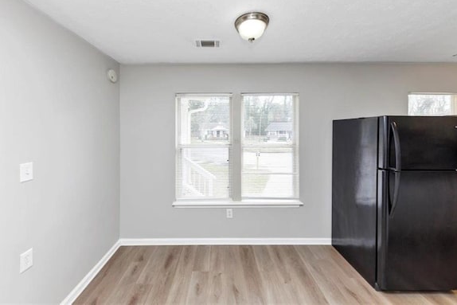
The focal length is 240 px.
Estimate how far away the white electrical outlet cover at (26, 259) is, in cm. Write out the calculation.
Opposite edges: (32, 248), (20, 273)
True size ≈ 19.2 cm
Apparent size = √((32 − 20)² + (273 − 248)²) = 28 px
Depth = focal length × true size ÷ apparent size = 240 × 19.2 ÷ 28 = 164.6 cm
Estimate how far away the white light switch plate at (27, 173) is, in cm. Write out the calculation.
Opposite edges: (26, 162), (26, 181)
True size ≈ 13.1 cm
Apparent size = 181 − 162 = 19 px
Depth = focal length × true size ÷ apparent size = 240 × 13.1 ÷ 19 = 165.5 cm
